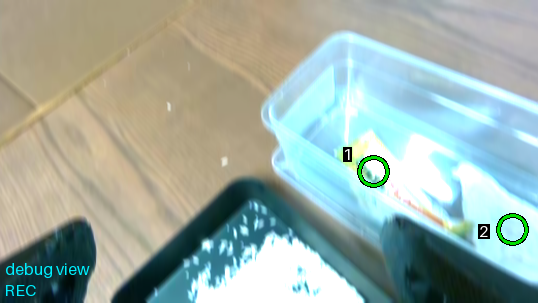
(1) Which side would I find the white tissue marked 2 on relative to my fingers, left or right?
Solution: right
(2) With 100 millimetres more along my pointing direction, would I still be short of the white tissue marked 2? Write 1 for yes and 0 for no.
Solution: 1
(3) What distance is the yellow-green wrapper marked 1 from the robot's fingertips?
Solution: 279 millimetres
